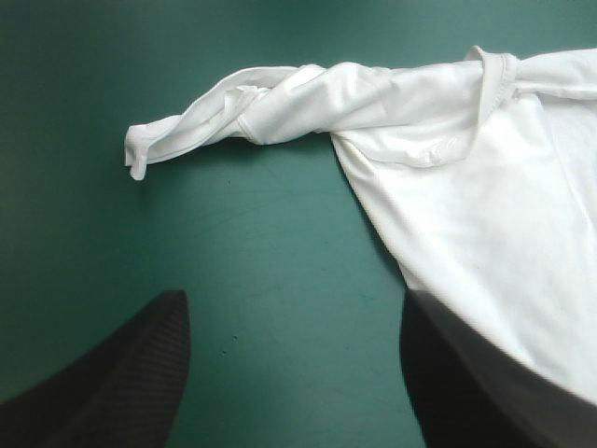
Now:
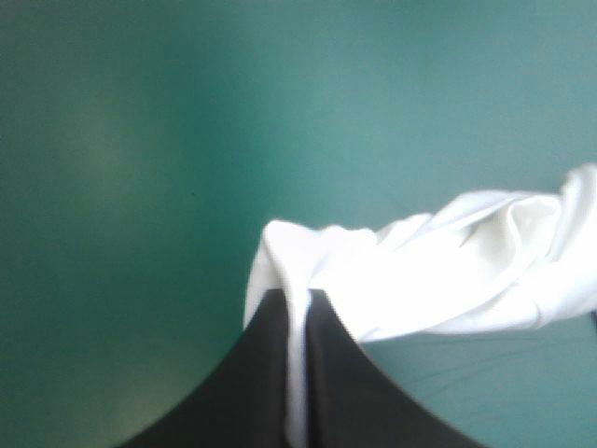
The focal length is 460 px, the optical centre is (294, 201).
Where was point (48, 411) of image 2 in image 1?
out of view
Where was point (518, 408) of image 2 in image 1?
[270, 232]
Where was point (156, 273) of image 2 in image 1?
[29, 151]
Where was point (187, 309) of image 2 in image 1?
[51, 174]
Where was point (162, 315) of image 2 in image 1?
[32, 177]
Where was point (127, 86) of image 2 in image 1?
[18, 30]
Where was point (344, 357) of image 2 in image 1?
on the gripper
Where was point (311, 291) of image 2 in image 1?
moved
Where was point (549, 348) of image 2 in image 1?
[292, 199]
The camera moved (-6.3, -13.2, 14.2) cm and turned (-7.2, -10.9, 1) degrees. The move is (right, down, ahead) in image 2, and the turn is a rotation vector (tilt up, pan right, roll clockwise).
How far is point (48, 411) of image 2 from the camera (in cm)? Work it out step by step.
Match in image 1: out of view, so can't triangulate
Estimated depth ≈ 26.0 cm
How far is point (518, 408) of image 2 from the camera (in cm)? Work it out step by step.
Match in image 1: (270, 232)
Lens distortion: small
Without the rotation = (270, 232) rotated by (7.2, 10.9, -1) degrees = (358, 174)
Disparity in y = 174 - 408 = -234 px
Pixels from centre = 174 - 201 = -27 px
Depth = (focal length * move down - pixels from centre * move ahead) / disparity = (460 * (-13.2) - (-27) * 14.2) / (-234) = (-6072 - (-383.4)) / (-234) = -5688.6 / (-234) = 24.3 cm
